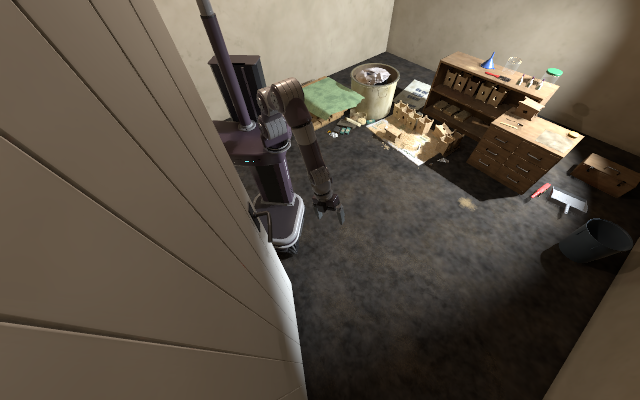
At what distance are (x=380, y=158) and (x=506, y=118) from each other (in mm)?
1077

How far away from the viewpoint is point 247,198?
792 millimetres

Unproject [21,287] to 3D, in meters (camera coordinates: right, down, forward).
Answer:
(-0.176, 0.052, 0.136)

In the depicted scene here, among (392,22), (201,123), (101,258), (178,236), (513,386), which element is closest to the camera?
(101,258)

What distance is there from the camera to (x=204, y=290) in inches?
14.05

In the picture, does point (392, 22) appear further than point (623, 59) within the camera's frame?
Yes

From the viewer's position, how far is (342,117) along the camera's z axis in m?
2.837

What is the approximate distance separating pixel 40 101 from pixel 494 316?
81.11 inches

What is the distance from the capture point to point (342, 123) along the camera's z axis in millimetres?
2718

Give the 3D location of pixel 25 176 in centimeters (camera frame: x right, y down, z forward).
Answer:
(-19.1, -1.5, 14.9)

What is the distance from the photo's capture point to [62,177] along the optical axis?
175mm

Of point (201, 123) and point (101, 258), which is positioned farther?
point (201, 123)

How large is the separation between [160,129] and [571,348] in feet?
7.404

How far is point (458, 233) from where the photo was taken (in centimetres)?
185.3

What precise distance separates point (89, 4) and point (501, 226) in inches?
94.74

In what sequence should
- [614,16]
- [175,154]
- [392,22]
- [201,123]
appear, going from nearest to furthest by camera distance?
1. [175,154]
2. [201,123]
3. [614,16]
4. [392,22]

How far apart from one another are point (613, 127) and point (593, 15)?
1069 millimetres

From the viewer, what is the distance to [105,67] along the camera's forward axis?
0.241m

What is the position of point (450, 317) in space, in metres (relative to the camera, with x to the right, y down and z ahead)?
(0.853, 0.768, 1.504)

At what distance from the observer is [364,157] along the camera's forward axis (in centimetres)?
241.0

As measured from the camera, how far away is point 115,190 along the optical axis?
0.221m

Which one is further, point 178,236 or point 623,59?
point 623,59

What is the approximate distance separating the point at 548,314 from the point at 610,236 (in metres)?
0.727
